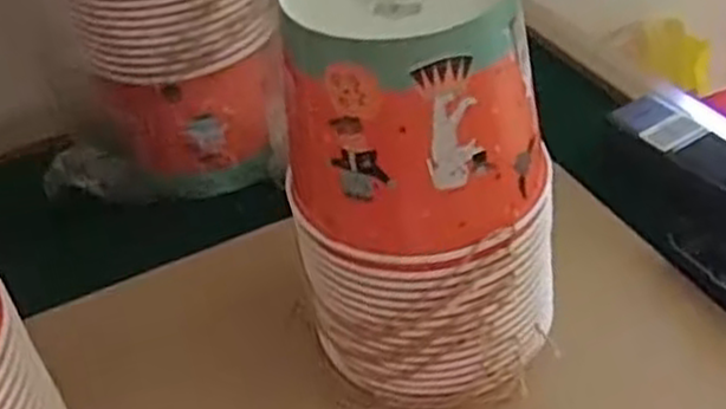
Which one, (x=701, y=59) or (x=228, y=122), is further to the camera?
(x=701, y=59)

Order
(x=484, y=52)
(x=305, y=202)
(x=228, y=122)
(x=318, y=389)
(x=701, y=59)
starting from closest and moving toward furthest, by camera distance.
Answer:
(x=484, y=52)
(x=305, y=202)
(x=318, y=389)
(x=228, y=122)
(x=701, y=59)

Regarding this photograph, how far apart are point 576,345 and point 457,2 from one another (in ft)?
0.797

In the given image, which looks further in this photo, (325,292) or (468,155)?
(325,292)

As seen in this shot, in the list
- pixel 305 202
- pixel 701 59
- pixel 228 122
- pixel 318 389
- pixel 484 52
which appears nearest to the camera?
pixel 484 52

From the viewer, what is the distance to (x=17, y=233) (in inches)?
31.15

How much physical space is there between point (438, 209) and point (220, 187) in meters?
0.345

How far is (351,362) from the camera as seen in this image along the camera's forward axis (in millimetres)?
582

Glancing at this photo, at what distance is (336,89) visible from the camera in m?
0.454

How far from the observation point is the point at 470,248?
49.7cm

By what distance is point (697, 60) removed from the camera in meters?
1.182

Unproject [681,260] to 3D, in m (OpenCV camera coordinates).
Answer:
(0.231, 0.041, 0.634)

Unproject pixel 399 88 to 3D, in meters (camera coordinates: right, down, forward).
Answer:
(0.018, -0.058, 0.443)

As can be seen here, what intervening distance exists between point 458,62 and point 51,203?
1.606ft

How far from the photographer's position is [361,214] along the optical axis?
0.489 meters

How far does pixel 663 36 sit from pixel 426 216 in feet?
2.902

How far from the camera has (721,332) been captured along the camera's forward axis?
0.578 meters

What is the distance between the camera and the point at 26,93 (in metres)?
0.748

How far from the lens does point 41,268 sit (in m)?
0.808

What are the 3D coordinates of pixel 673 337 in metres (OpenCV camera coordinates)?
(0.203, 0.087, 0.574)

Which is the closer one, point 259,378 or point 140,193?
point 259,378

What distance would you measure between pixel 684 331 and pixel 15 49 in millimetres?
558

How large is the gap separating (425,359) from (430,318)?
0.042 m
